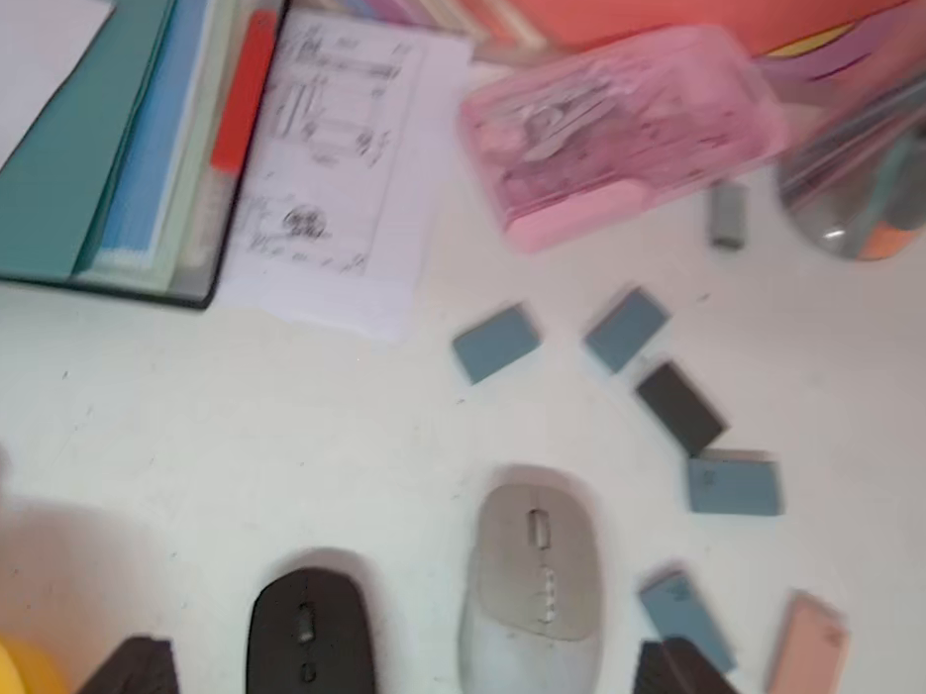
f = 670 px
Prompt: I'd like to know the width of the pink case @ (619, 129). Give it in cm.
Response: 10.9cm.

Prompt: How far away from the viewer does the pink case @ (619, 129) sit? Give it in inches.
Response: 16.9in.

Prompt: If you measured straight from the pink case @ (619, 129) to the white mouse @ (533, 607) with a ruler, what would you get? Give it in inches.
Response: 10.8in.

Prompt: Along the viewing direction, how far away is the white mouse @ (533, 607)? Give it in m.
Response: 0.307m.

